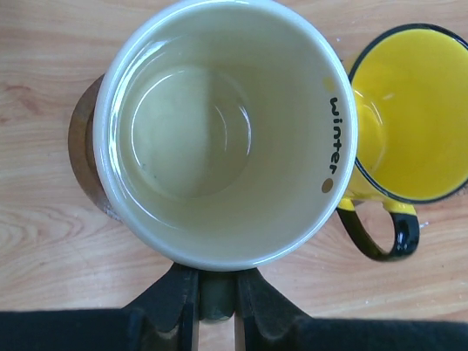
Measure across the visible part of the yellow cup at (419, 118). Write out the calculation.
Physical size: about 11.5 cm
Edges: (408, 254), (428, 25)
Size in pixels = sqrt((428 - 408)^2 + (254 - 25)^2) = 230 px
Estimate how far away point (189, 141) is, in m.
0.145
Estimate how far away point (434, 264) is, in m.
0.283
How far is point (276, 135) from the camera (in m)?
0.138
